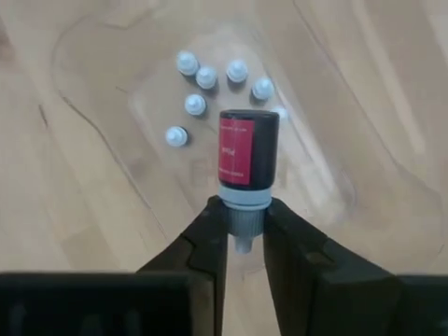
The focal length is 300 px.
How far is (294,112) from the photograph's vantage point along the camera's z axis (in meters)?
0.299

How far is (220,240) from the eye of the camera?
72 mm

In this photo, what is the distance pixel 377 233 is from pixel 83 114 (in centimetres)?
32.1

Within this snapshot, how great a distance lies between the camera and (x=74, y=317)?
34mm

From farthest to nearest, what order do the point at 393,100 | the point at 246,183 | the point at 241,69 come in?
the point at 393,100, the point at 241,69, the point at 246,183

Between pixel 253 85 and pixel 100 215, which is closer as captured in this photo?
pixel 253 85

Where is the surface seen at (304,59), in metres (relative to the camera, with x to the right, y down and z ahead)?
(0.079, -0.106, 0.296)

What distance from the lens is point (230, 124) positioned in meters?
0.098

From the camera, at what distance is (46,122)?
1.005 feet

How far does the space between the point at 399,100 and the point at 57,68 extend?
34.4 cm

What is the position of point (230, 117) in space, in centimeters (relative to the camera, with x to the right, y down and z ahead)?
(0.2, -1.7, 9.8)

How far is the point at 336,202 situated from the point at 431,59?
0.165 metres

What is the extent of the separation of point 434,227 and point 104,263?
0.337 metres

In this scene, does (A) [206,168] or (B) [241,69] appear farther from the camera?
(A) [206,168]

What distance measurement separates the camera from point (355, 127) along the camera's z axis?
299mm

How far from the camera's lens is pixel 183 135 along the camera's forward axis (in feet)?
0.906

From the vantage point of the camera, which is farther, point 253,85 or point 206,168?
point 206,168

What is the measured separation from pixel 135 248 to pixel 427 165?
30.4 centimetres

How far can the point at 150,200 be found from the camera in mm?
308

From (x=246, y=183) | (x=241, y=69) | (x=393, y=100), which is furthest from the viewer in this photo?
(x=393, y=100)

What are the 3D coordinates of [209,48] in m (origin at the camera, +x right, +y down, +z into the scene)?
(-0.014, -0.118, 0.298)

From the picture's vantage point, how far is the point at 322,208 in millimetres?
304

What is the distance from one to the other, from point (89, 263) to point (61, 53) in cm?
21.9
